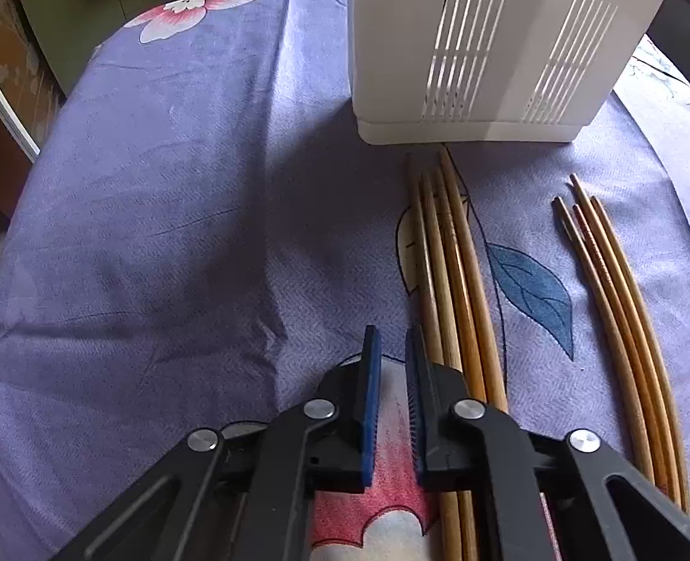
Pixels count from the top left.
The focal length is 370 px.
Q1. If you measured straight from pixel column 378, row 265 to the purple flowered tablecloth at column 183, row 214 with a ruler, what would you get in cm?
A1. 9.6 cm

Q2. How far is pixel column 624, row 205 from the white slotted utensil holder at column 491, row 3 in cm?
A2. 13.5 cm

Q3. At what distance from the camera does pixel column 491, row 60 appear in cm?
A3. 12.5 cm

Q4. How much more depth does the purple flowered tablecloth at column 183, row 214 have than pixel column 213, row 388 in cm?
A4. 3.3 cm

Q5. Estimate the camera's range to pixel column 378, row 265. I need it in cm.
A5. 15.1 cm

Q6. For this image, is the white slotted utensil holder at column 491, row 3 less than 5.8 cm away from the camera? True or false?
A6. false

